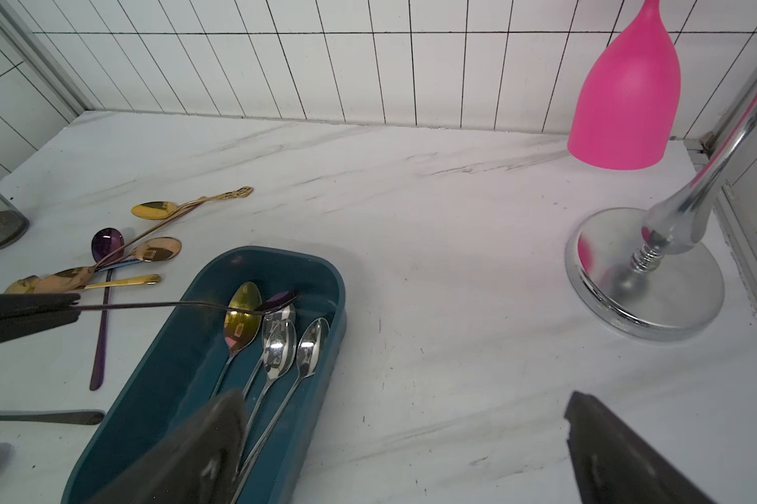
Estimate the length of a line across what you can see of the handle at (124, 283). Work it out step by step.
Real size ≈ 10.0 cm
Edge pixels: (83, 289), (161, 278)
Size in the image = √((161 − 83)² + (289 − 278)²) = 79 px
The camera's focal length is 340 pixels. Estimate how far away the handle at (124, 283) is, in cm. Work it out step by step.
Distance = focal length × real size / size in the image = 340 × 10.0 / 79 = 43.0 cm
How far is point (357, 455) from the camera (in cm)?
30.3
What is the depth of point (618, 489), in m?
0.078
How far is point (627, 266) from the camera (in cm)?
36.4
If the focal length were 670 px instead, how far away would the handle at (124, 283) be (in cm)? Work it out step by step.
Distance = focal length × real size / size in the image = 670 × 10.0 / 79 = 84.8 cm
